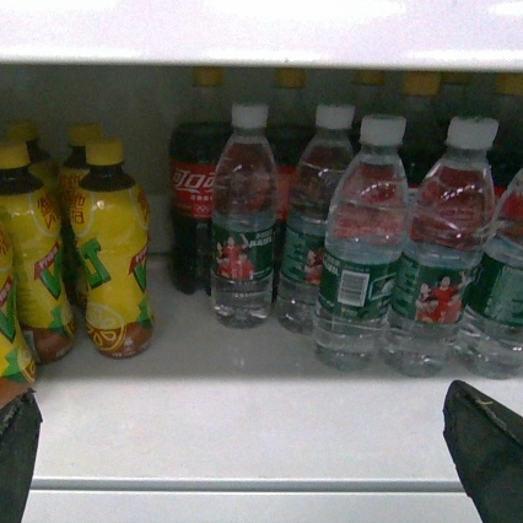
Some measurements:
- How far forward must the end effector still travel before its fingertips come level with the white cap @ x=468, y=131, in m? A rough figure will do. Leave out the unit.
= 0.29
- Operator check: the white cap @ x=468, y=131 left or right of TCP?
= right
